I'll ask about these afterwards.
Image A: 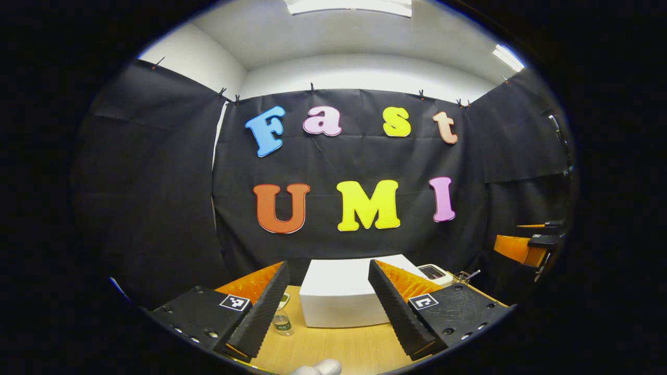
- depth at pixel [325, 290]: 370 mm
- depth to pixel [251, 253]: 759 mm
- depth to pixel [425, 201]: 800 mm
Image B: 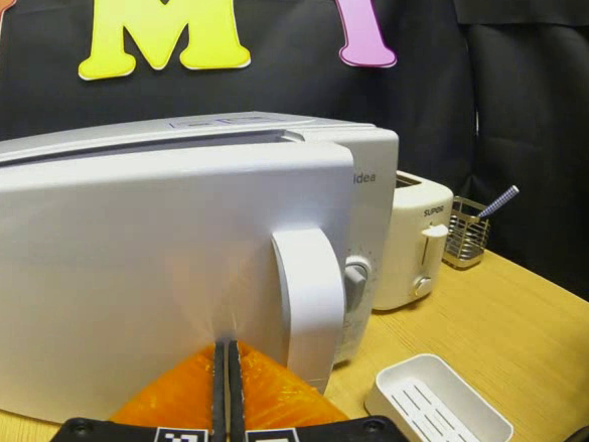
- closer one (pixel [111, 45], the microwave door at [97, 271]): the microwave door at [97, 271]
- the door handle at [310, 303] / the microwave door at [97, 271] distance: 84 mm
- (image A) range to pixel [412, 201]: 822 mm
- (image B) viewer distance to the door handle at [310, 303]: 116 mm
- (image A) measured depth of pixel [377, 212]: 816 mm
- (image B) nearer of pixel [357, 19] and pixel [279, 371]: pixel [279, 371]
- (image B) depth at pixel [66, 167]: 94 mm
